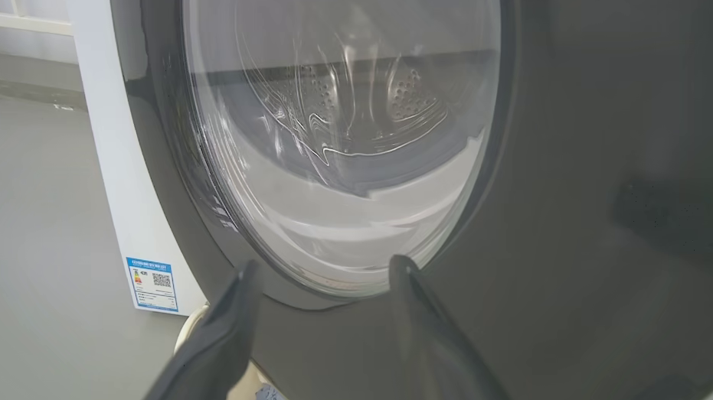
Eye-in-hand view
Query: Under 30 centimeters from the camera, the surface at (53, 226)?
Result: No.
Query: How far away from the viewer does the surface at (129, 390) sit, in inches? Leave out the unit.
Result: 19.9
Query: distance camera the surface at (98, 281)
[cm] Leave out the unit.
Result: 64.5
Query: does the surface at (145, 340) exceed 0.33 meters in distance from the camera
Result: Yes.
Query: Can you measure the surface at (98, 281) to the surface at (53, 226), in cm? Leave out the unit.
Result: 20.3
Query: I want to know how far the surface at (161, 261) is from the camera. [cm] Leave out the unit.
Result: 53.2
